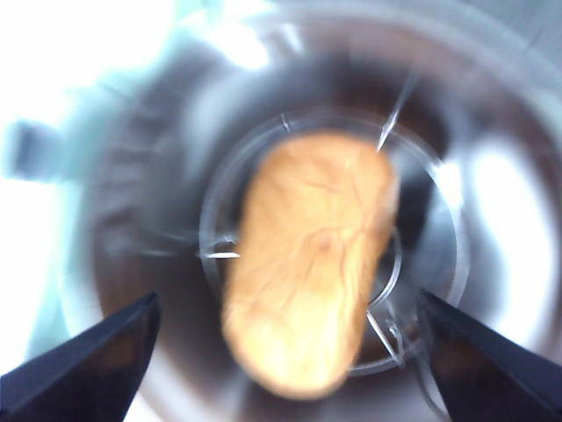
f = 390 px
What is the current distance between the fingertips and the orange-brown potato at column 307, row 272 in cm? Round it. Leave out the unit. 2
